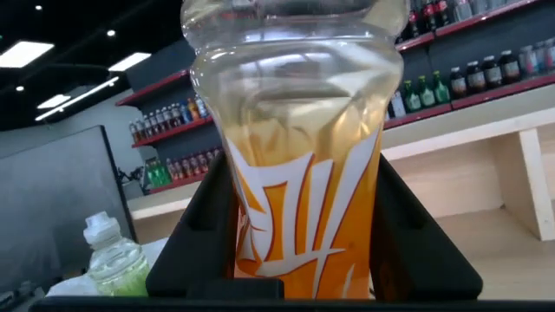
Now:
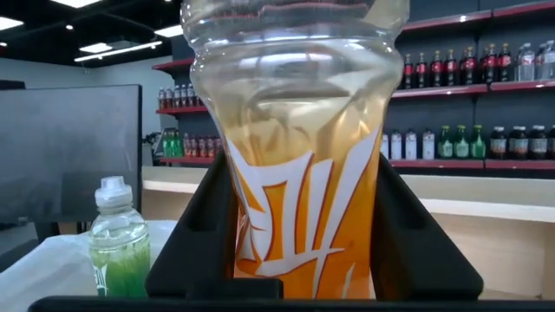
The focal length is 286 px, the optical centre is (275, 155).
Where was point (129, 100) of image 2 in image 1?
[95, 142]
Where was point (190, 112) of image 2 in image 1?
[165, 137]
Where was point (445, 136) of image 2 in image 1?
[409, 90]
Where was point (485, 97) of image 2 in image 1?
[434, 44]
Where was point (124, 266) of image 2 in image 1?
[129, 289]
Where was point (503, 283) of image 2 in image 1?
[473, 205]
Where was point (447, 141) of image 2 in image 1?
[412, 94]
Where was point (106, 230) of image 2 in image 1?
[103, 262]
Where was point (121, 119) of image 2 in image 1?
[93, 161]
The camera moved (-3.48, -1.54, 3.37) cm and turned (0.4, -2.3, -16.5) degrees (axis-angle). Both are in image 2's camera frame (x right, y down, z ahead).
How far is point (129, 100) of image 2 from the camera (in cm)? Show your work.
Match in image 1: (95, 142)
Lens distortion: small
Without the rotation = (95, 142) rotated by (-0.4, 2.3, 16.5) degrees = (121, 97)
Disparity in x = 121 - 129 = -8 px, too small to triangulate
Depth ≈ 59.2 cm
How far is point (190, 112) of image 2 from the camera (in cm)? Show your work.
Match in image 1: (165, 137)
Lens distortion: small
Without the rotation = (165, 137) rotated by (-0.4, 2.3, 16.5) degrees = (187, 111)
Disparity in x = 187 - 190 = -3 px, too small to triangulate
Depth ≈ 238.7 cm
